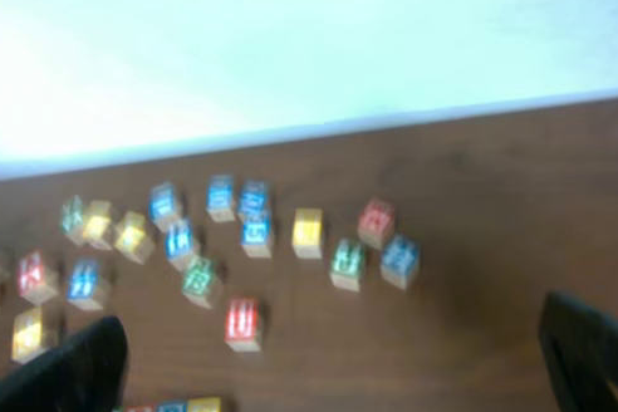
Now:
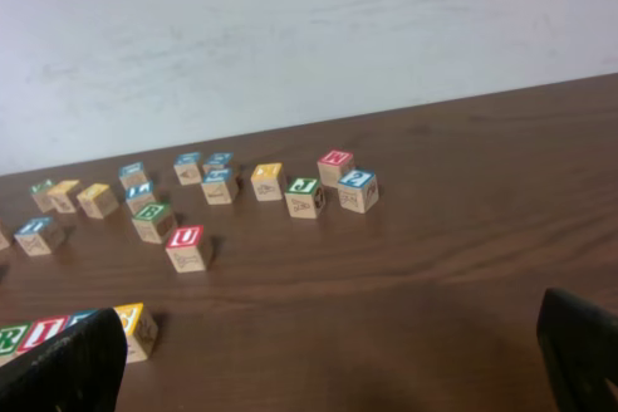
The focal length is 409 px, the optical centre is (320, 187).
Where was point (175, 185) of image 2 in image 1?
[207, 220]
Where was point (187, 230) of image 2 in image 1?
[240, 315]
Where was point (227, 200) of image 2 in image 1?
[267, 254]
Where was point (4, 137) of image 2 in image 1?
[13, 146]
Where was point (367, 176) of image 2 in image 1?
[410, 257]
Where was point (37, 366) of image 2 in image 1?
on the gripper
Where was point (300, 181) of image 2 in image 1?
[343, 254]
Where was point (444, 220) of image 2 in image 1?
[484, 307]
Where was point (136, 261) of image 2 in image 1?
[191, 330]
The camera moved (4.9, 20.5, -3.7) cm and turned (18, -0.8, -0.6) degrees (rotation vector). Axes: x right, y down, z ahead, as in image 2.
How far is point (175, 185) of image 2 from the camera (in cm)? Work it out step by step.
Match in image 1: (207, 220)
Lens distortion: small
With the camera's turn undone = (207, 220) rotated by (-18, 0.8, 0.6) degrees = (203, 356)
Shift in y = 356 - 185 = 171 px
Pixels from centre = 356 - 187 = 169 px
Depth = (focal length * move down - pixels from centre * move ahead) / shift = (409 * 20.5 - 169 * (-3.7)) / 171 = (8384.5 - (-625.3)) / 171 = 9009.8 / 171 = 52.7 cm
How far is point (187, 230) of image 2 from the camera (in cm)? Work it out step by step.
Match in image 1: (240, 315)
Lens distortion: small
With the camera's turn undone = (240, 315) rotated by (-18, 0.8, 0.6) degrees = (231, 476)
Shift in y = 476 - 230 = 246 px
Pixels from centre = 476 - 187 = 289 px
Depth = (focal length * move down - pixels from centre * move ahead) / shift = (409 * 20.5 - 289 * (-3.7)) / 246 = (8384.5 - (-1069.3)) / 246 = 9453.8 / 246 = 38.4 cm
